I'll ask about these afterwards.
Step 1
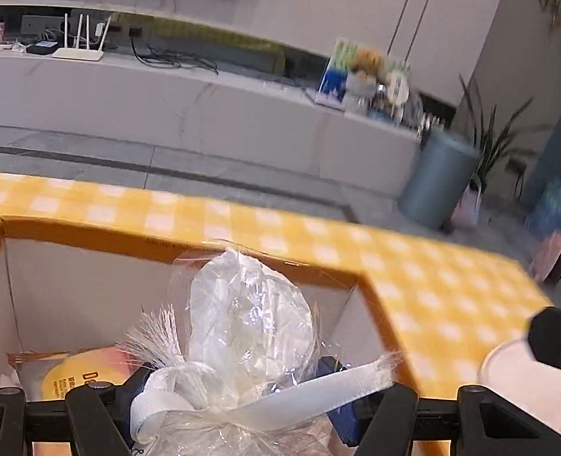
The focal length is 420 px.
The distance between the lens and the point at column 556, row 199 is 210 cm.
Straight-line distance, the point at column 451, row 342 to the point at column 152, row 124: 136 cm.
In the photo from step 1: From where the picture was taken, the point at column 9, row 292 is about 20 cm away.
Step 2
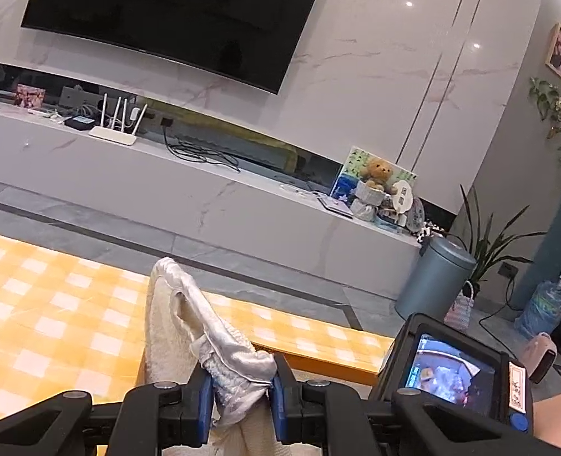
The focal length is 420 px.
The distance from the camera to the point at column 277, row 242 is 174 cm.
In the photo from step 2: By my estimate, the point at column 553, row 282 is 238 cm from the camera.
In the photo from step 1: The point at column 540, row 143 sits 208 cm from the camera.
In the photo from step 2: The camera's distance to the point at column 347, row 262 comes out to 182 cm.
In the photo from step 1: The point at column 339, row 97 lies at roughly 174 cm from the camera.
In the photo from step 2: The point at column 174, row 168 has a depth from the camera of 157 cm.
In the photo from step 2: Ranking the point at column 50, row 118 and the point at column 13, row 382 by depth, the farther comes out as the point at column 50, row 118.
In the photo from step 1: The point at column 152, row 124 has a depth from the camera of 148 cm.
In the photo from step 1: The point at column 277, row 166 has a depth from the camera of 166 cm.
